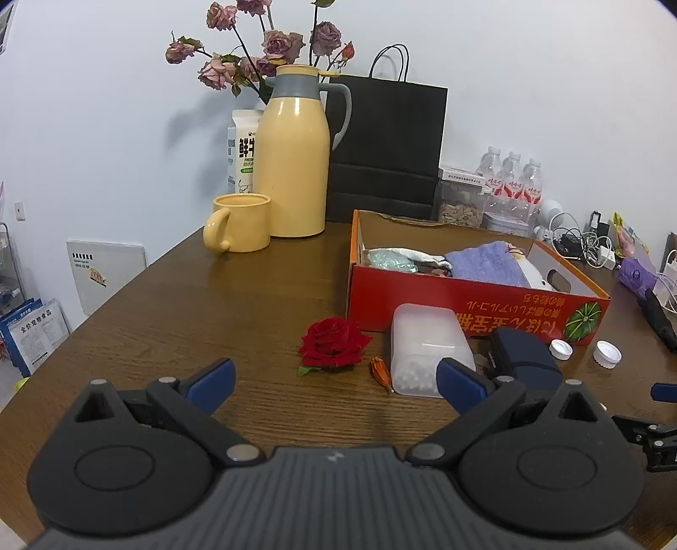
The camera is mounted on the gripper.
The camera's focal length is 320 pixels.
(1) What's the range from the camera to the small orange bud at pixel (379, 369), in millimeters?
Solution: 255 mm
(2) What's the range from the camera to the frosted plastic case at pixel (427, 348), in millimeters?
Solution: 230 mm
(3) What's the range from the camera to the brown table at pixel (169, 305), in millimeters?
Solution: 327 mm
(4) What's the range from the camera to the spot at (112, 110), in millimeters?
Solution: 678 mm
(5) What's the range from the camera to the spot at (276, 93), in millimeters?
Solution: 471 mm
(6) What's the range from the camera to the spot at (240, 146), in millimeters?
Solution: 560 mm
